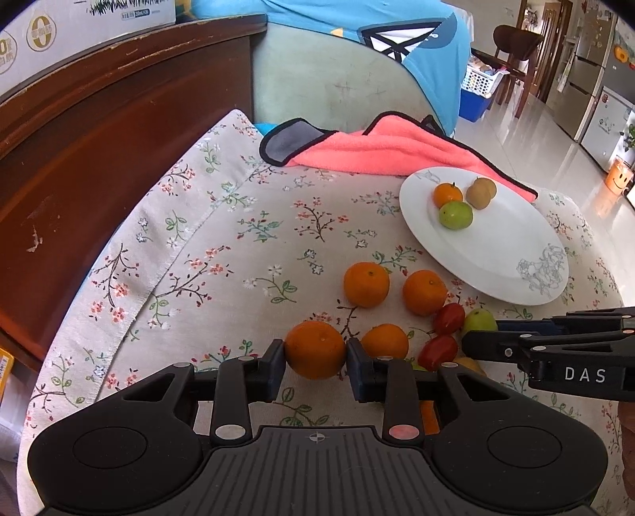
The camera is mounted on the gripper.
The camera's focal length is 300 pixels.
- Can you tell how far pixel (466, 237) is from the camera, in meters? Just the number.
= 0.262
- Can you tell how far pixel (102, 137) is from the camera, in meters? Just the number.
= 0.165
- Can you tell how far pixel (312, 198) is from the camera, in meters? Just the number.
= 0.287
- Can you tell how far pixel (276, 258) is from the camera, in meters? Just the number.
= 0.233
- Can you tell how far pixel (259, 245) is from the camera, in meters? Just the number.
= 0.241
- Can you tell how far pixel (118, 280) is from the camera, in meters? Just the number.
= 0.182
